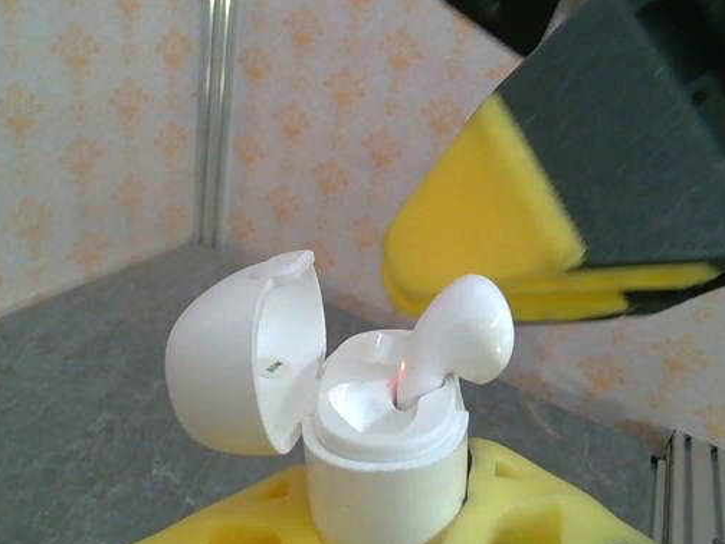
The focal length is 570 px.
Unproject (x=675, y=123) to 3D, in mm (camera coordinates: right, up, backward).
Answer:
(55, 26, -98)

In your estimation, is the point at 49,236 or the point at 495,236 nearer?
the point at 495,236

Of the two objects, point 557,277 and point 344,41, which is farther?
point 344,41

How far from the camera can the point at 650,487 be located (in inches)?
23.08

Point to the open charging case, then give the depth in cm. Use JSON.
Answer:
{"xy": [381, 482], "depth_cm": 6.1}

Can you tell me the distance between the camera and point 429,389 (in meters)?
0.072

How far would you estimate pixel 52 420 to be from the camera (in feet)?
1.733

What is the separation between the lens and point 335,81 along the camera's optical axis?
0.742 metres

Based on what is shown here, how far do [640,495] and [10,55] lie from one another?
784 millimetres

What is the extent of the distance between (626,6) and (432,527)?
97 mm

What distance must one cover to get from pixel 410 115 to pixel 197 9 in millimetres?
324

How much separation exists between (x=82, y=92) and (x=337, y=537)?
715mm

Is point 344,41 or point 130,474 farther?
point 344,41

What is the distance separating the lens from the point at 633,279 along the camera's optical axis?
0.353 feet

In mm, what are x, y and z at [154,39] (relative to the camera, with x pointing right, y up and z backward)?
(-261, 293, -717)

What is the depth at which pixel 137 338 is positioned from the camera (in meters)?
0.656

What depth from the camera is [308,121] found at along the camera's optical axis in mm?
781

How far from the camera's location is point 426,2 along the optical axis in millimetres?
654
